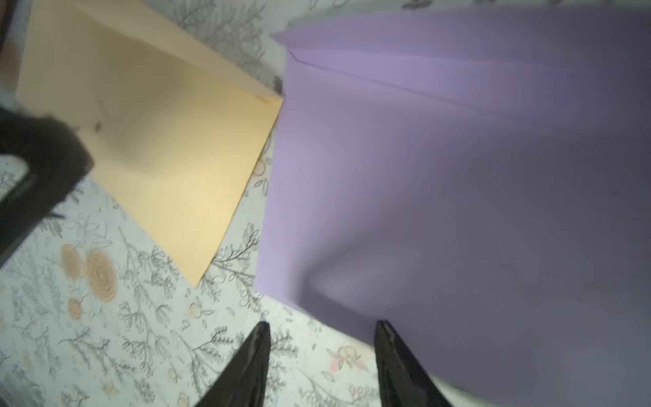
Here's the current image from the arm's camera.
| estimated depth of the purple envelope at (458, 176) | 81 mm |
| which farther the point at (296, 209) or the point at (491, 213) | the point at (296, 209) |
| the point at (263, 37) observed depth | 103 mm |
